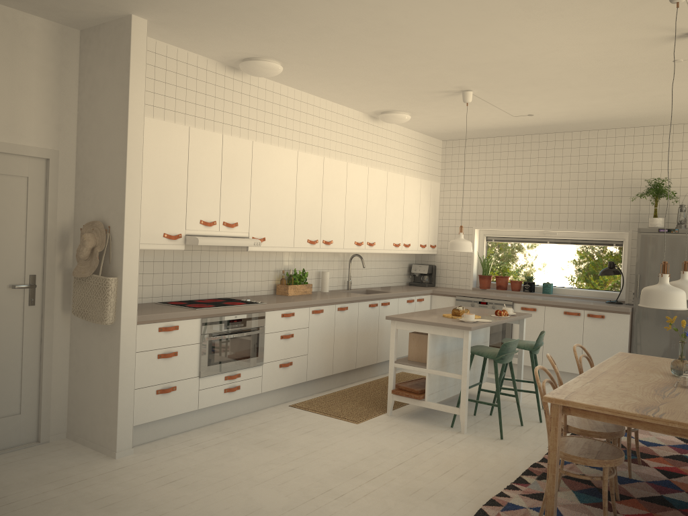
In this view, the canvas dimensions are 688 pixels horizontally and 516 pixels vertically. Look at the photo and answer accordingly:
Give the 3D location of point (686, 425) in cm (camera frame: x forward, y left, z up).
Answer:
(263, -151, -76)

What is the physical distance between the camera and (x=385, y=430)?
4.75 m

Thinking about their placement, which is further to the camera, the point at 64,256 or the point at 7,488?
the point at 64,256

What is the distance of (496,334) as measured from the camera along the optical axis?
694cm

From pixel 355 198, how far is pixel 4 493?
418 centimetres

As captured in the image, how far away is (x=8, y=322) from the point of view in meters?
3.94

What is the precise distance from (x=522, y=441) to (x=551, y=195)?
350 cm

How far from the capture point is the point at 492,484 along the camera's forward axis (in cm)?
377

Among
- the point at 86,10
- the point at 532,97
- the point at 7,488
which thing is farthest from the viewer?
the point at 532,97

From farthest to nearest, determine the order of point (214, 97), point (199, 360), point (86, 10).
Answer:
point (214, 97), point (199, 360), point (86, 10)

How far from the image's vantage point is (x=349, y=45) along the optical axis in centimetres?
428

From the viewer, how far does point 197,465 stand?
152 inches

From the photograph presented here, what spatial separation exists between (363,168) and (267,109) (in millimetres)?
1569

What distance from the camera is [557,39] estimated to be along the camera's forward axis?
398cm

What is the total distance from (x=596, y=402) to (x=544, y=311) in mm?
3868

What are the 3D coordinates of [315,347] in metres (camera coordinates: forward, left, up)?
(5.64, 0.27, -0.88)

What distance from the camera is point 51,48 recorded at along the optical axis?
405cm

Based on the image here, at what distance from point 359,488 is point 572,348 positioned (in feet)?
12.3

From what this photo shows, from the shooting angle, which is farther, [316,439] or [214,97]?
[214,97]

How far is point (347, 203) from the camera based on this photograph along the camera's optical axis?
633cm

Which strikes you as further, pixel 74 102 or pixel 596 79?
pixel 596 79

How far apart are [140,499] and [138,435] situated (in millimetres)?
888

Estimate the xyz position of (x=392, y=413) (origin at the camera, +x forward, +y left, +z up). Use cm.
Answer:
(523, -43, -140)
